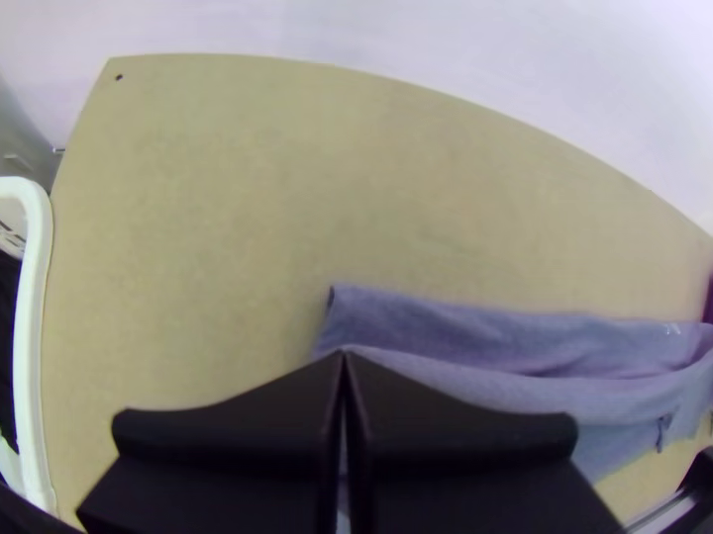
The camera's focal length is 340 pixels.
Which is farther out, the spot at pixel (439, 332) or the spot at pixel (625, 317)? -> Probably the spot at pixel (625, 317).
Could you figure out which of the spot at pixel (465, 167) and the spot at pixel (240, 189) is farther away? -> Probably the spot at pixel (465, 167).
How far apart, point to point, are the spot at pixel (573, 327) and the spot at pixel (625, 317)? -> That's roughly 105 millimetres.
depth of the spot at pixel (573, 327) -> Close to 253 millimetres.
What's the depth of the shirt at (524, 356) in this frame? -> Depth: 231 millimetres.
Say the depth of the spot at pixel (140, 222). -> Roughly 189 millimetres.
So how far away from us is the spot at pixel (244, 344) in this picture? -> Looks like 193 millimetres.
